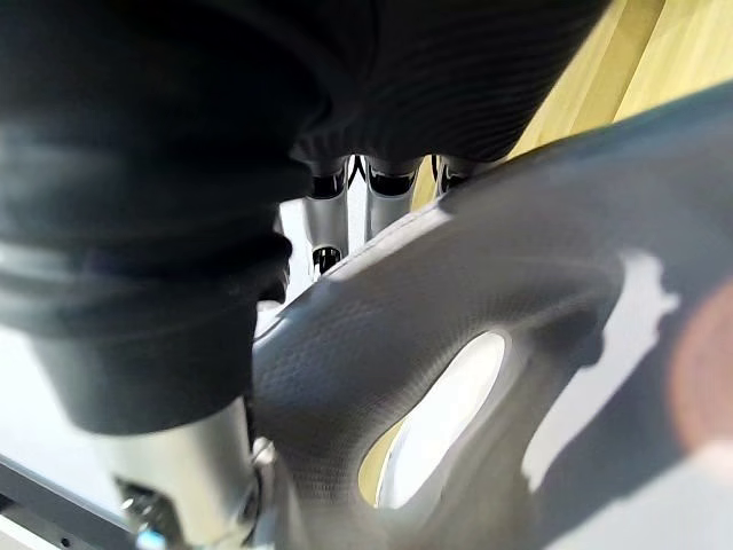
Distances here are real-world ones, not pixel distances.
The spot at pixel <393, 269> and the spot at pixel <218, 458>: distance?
about 5.6 centimetres
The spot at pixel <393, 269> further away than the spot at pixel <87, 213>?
yep
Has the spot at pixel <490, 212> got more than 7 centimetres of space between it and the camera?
yep
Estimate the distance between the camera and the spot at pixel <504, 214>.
about 9.0 centimetres
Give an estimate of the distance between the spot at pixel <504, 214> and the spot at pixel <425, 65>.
about 5.1 centimetres
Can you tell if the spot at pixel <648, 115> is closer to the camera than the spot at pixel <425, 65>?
nope
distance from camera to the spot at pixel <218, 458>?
about 6.4 centimetres
